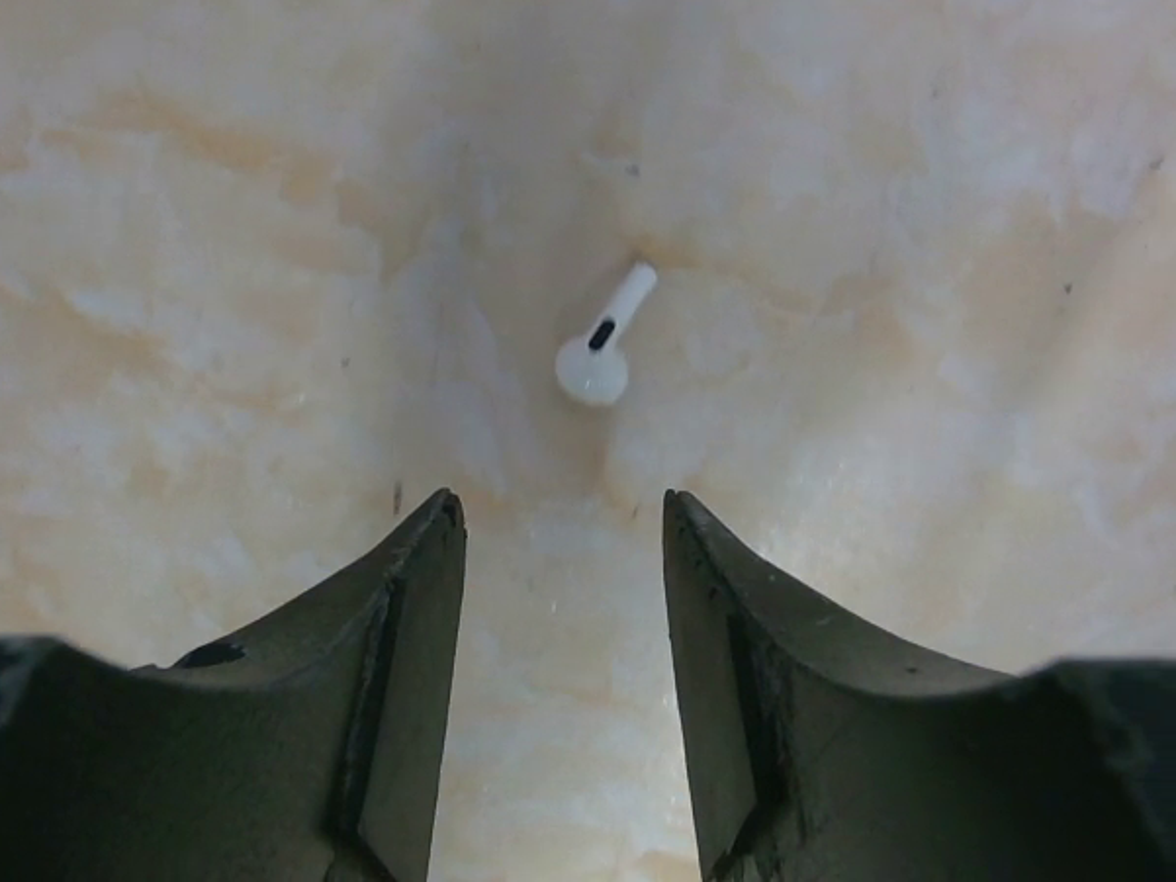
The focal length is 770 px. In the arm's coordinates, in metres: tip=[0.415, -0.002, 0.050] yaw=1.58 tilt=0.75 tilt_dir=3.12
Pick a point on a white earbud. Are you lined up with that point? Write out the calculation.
White earbud: at (591, 364)
Where the gripper would land if lowered vertically: (563, 479)
Error right in the picture ~ 0.007 m
Error up in the picture ~ 0.027 m
Picture right, in the arm's axes = (cos(yaw), sin(yaw)) = (cos(1.58), sin(1.58)) = (-0.009, 1.000)
Picture up, in the arm's axes = (-sin(yaw), cos(yaw)) = (-1.000, -0.009)
Move = error right * picture right + error up * picture up = 0.007 * (-0.009, 1.000) + 0.027 * (-1.000, -0.009) = (-0.027, 0.007) m
Target = tip + move = (0.415, -0.002) + (-0.027, 0.007) = (0.388, 0.005) m
Distance to move = sqrt((-0.027)**2 + 0.007**2) = 0.028 m
Lined up (within 0.02 m)? 0.028 >= 0.02, so no
